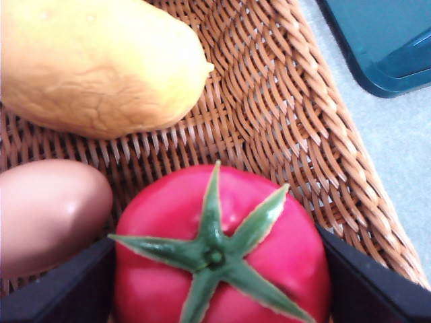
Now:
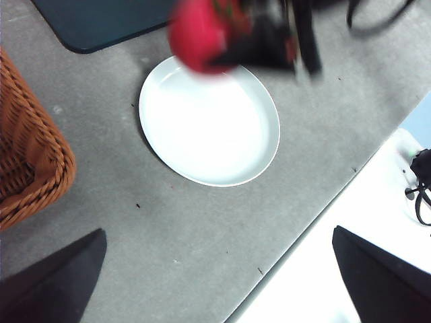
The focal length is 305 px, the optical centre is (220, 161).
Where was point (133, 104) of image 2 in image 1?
out of view
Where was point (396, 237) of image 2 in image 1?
out of view
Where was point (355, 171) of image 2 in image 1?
out of view
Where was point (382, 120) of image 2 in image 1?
out of view
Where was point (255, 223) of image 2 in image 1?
out of view
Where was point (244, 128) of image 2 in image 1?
out of view
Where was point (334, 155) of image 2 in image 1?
out of view
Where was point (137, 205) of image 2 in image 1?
out of view
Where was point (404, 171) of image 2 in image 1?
out of view
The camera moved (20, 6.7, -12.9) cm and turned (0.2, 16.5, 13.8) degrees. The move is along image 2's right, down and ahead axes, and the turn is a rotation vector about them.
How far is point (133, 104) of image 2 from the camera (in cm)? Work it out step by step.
In image 1: out of view, so can't triangulate
Depth ≈ 37.1 cm
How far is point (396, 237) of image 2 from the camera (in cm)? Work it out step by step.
In image 1: out of view, so can't triangulate
Depth ≈ 45.4 cm
